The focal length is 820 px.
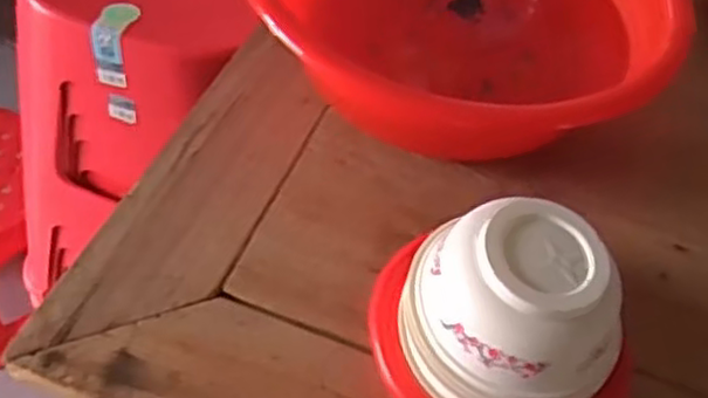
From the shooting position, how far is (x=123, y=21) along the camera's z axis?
0.764 meters

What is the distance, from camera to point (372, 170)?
0.542m

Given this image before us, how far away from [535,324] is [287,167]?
0.214m

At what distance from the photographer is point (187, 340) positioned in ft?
1.488

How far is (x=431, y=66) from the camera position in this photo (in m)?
0.581

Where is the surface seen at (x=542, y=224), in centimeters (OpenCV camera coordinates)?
(9.3, 1.2, 40.2)

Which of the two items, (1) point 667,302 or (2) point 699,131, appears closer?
(1) point 667,302

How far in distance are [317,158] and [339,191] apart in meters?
0.030

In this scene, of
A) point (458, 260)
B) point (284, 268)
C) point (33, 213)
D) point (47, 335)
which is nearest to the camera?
point (458, 260)

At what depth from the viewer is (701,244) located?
1.742ft

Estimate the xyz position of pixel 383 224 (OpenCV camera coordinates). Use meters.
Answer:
(0.019, 0.016, 0.514)

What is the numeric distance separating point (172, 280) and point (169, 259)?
0.048ft

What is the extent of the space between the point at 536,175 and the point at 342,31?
0.175m

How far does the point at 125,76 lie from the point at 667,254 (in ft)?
1.687

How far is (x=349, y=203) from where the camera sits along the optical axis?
0.522 m

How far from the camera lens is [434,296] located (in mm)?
408

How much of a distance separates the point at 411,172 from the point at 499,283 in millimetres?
176

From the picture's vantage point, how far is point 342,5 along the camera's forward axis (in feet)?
1.986

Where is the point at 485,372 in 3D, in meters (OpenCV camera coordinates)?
(0.063, 0.083, 0.392)

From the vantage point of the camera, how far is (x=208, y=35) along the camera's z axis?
2.427 ft

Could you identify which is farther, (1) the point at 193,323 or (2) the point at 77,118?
(2) the point at 77,118

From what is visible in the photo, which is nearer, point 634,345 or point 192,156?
point 634,345

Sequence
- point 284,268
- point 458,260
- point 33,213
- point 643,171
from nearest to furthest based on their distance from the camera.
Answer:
point 458,260, point 284,268, point 643,171, point 33,213
